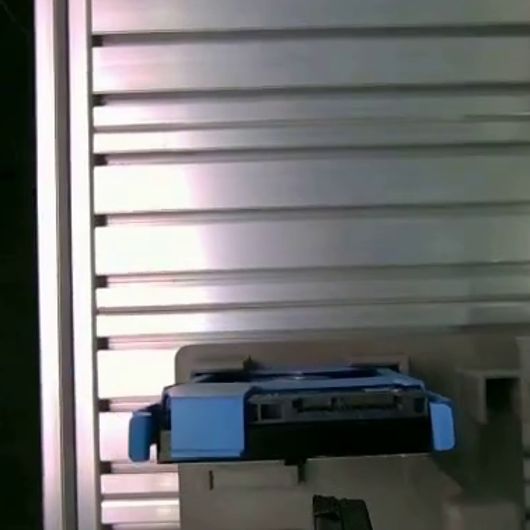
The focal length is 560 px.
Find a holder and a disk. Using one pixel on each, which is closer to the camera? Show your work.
Holder: at (223, 366), depth: about 32.5 cm
Disk: at (295, 422), depth: about 20.3 cm
Depths: 20.3 < 32.5
Closer: disk
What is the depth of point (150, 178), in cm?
36.2
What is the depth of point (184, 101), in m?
0.364
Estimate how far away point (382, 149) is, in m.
0.364
